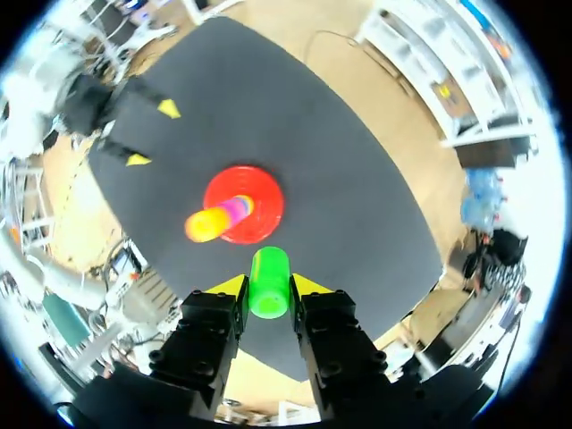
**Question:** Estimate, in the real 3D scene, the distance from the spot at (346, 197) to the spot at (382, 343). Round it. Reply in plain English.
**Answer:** Straight line: 200 cm.

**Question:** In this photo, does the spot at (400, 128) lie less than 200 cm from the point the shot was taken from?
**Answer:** Yes.

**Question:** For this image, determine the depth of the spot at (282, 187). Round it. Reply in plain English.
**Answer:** Close to 41 cm.

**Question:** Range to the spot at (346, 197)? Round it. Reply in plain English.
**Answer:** I'd estimate 41 cm.

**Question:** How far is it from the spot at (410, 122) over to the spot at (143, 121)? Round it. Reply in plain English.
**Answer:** I get 159 cm.

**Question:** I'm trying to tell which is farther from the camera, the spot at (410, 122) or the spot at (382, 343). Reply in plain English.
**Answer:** the spot at (382, 343)

